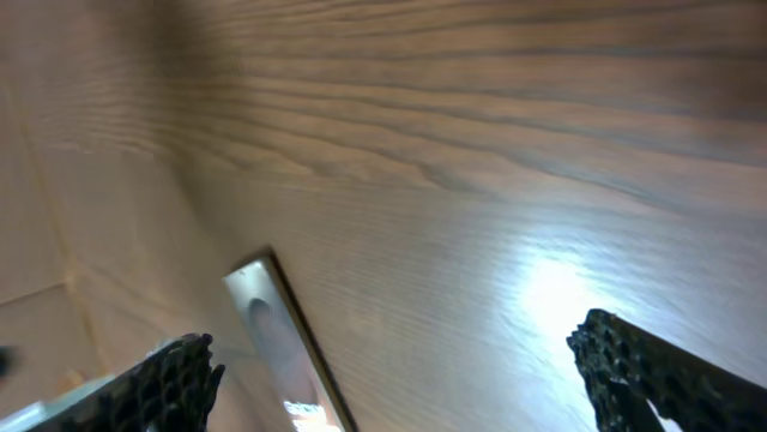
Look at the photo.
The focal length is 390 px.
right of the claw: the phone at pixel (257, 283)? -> No.
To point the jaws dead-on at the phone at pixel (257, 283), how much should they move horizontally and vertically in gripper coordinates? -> Left by 9.9 cm, down by 10.8 cm.
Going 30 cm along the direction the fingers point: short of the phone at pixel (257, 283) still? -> No.
